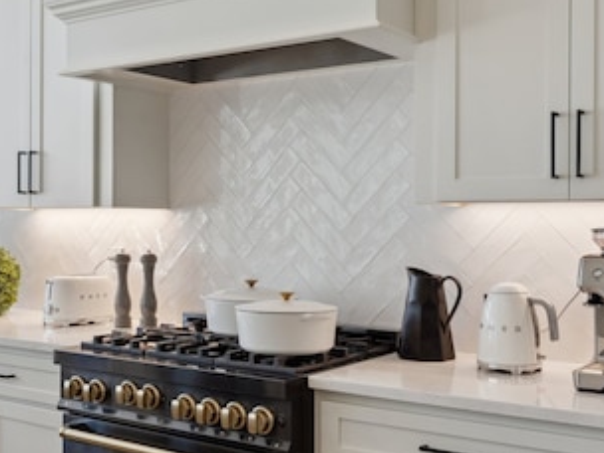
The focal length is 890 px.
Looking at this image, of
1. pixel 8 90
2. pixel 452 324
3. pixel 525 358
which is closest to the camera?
pixel 525 358

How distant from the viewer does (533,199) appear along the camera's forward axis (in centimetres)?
225

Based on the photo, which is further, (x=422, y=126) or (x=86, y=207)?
(x=86, y=207)

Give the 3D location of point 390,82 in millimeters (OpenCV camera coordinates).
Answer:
(273, -448, 2794)

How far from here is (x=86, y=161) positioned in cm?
310

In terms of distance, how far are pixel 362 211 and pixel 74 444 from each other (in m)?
1.13

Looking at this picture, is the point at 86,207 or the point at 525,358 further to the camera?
the point at 86,207

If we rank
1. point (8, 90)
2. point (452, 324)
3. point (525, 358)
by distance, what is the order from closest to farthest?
1. point (525, 358)
2. point (452, 324)
3. point (8, 90)

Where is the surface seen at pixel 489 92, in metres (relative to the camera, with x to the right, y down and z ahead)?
(0.48, -0.34, 2.31)

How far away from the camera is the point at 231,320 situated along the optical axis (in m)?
2.68

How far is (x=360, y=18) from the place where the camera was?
2269 mm

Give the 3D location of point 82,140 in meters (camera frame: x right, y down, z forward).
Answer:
(-0.78, -0.31, 3.12)

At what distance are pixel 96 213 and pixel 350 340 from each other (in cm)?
134

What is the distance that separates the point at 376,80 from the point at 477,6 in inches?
21.6

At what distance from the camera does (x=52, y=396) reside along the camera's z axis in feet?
8.93

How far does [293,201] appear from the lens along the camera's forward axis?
3.01 metres

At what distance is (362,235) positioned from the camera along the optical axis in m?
2.86

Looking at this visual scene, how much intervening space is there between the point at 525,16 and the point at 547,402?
949 mm

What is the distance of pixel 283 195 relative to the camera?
3036 mm

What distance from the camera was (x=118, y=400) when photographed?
2.46 m

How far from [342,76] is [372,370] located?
1025 millimetres

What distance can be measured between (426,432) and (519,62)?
937 millimetres
